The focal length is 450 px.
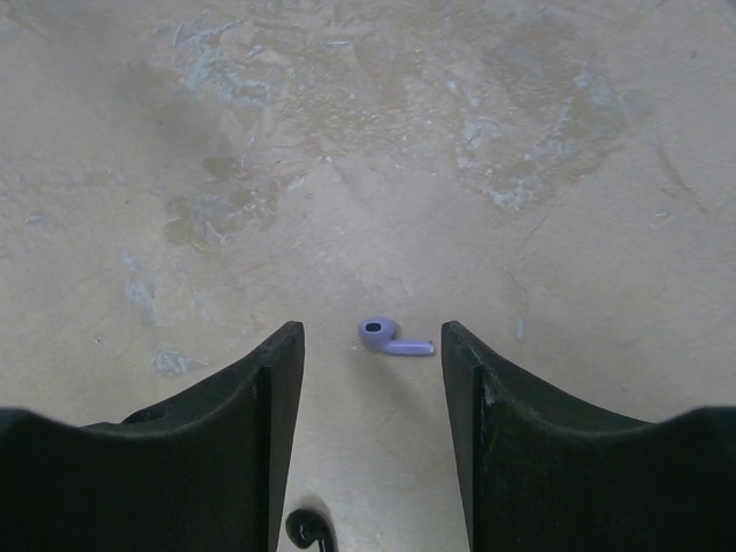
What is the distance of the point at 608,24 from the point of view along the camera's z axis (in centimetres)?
19.7

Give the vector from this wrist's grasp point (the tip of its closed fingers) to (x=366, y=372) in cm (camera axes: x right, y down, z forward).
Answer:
(-0.3, 2.4, 4.9)

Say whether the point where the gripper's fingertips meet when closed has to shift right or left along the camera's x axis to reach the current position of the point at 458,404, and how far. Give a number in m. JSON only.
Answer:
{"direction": "right", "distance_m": 0.023}

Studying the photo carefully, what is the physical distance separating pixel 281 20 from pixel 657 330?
0.734 ft

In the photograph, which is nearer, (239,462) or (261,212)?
(239,462)

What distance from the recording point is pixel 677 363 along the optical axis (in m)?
0.179

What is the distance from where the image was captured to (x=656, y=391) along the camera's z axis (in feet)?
0.588

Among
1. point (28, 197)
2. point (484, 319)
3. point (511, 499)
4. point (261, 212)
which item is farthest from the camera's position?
point (28, 197)

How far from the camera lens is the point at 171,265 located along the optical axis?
21.8 cm

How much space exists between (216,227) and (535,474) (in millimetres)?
191

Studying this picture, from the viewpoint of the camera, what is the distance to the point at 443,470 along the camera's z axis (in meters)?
0.189

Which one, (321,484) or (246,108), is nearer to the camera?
(321,484)

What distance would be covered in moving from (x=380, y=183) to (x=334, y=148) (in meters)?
0.028

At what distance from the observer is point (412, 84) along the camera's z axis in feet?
0.682

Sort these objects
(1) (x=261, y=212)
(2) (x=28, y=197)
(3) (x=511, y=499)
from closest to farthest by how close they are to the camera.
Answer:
(3) (x=511, y=499) < (1) (x=261, y=212) < (2) (x=28, y=197)

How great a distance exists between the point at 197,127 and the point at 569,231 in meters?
0.183

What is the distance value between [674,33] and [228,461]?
237 mm

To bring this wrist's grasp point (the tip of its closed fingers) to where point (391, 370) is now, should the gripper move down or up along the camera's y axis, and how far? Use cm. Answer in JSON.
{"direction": "down", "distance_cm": 2.3}

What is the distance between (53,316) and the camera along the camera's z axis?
226 millimetres

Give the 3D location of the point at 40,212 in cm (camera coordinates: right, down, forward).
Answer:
(-17.5, -3.6, 23.3)

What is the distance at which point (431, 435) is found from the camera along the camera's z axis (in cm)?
19.1

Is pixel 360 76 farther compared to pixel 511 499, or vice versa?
pixel 360 76

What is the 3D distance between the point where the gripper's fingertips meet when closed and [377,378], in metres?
0.054

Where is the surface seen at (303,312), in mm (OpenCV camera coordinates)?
(-33, 14, 205)

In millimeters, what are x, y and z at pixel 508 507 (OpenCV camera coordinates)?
(22, 37, 73)

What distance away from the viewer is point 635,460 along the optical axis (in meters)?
0.043

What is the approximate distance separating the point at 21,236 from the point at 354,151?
181mm
